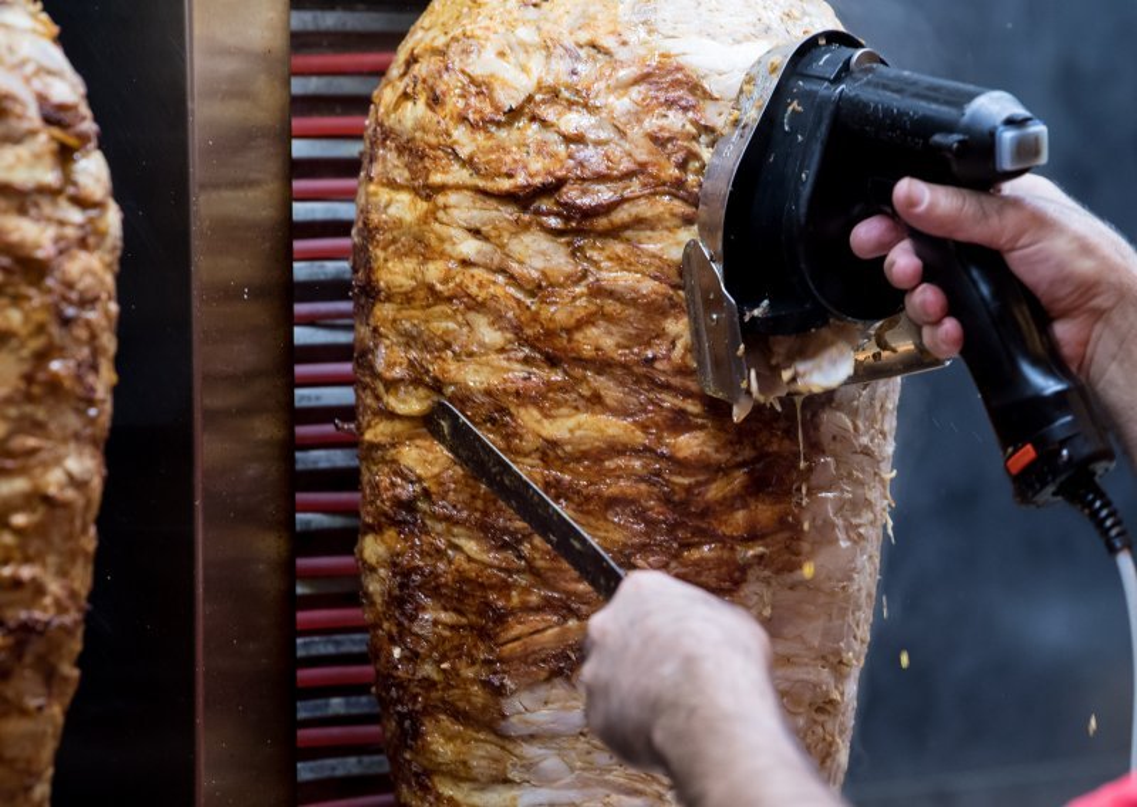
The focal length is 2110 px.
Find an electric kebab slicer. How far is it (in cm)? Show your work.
Pixel: (816, 279)
Edges: (739, 95), (1127, 539)
Size in pixels = √((1127 - 739)² + (539 - 95)²) = 590 px
Actual size ≈ 26.3 cm
Distance from the camera = focal length × actual size / size in pixels = 2110 × 26.3 / 590 = 94.1 cm
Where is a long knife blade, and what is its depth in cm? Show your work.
Pixel: (525, 497)
Edges: (432, 409), (617, 587)
Size in pixels = √((617 - 432)² + (587 - 409)²) = 257 px
Actual size ≈ 12.1 cm
Distance from the camera = focal length × actual size / size in pixels = 2110 × 12.1 / 257 = 99.3 cm
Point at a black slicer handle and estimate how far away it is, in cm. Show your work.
Pixel: (1018, 370)
Edges: (952, 242), (1069, 478)
Size in pixels = √((1069 - 952)² + (478 - 242)²) = 263 px
Actual size ≈ 11.3 cm
Distance from the camera = focal length × actual size / size in pixels = 2110 × 11.3 / 263 = 90.7 cm
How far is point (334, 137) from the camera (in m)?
1.243
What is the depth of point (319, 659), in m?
1.258
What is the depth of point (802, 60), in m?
0.962
